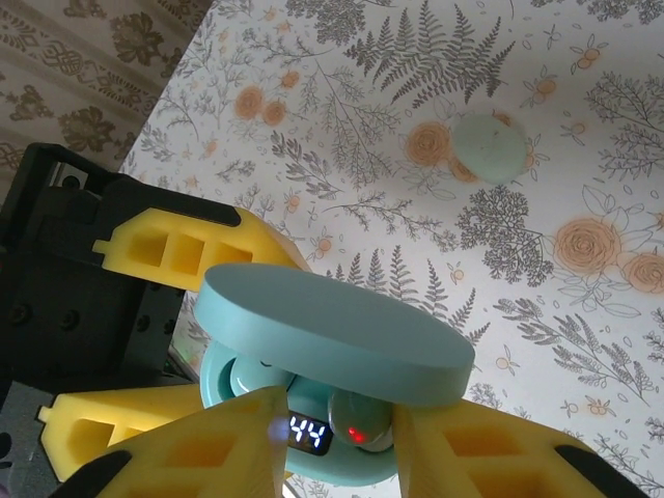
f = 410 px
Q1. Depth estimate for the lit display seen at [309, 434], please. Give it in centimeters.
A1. That's 9.8 centimeters.

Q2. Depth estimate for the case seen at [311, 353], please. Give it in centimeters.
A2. That's 6.8 centimeters.

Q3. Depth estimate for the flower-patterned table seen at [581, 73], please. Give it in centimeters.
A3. That's 30.6 centimeters.

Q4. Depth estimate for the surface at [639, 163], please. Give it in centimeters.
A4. That's 28.1 centimeters.

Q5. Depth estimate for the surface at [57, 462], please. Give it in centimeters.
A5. That's 10.1 centimeters.

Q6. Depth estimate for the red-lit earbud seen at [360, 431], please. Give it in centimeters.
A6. That's 9.0 centimeters.

